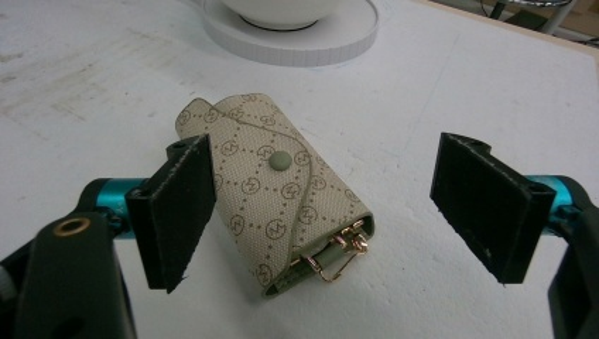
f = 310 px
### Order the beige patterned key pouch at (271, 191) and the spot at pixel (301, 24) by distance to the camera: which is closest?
The beige patterned key pouch at (271, 191)

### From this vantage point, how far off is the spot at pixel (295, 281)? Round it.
0.13 metres

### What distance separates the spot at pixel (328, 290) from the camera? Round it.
0.13 metres

